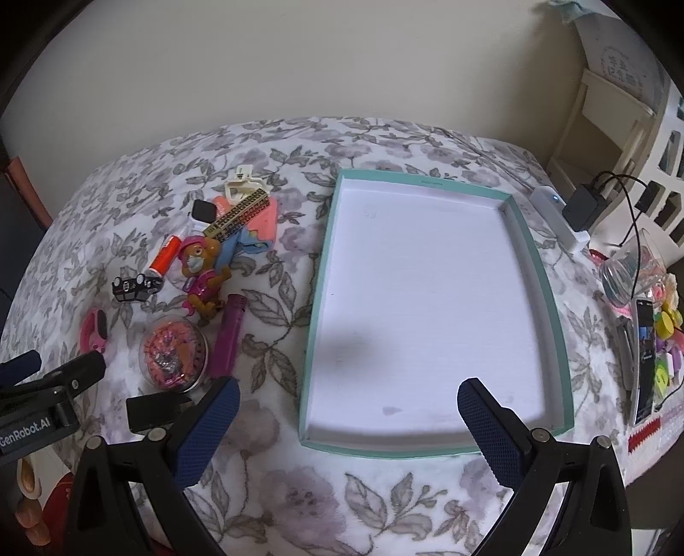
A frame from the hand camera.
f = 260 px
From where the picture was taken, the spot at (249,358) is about 8.4 in away.
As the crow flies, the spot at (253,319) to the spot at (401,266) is 5.9 in.
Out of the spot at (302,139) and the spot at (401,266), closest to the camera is the spot at (401,266).
